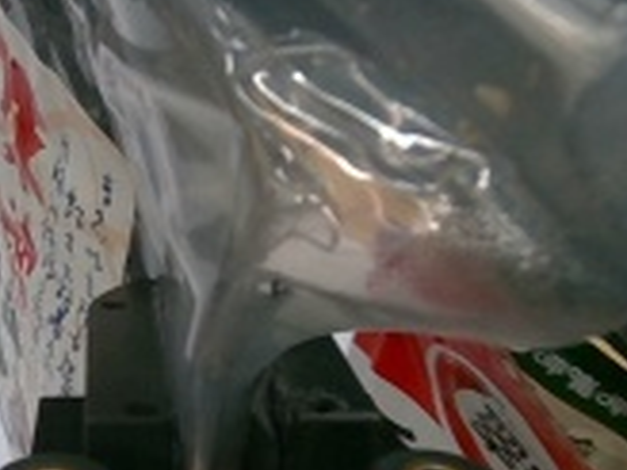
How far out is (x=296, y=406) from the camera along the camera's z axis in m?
0.080

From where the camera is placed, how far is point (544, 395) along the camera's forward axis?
1.104ft

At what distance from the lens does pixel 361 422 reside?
0.262 feet

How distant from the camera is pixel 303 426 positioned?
0.078 m

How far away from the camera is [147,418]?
0.077 m
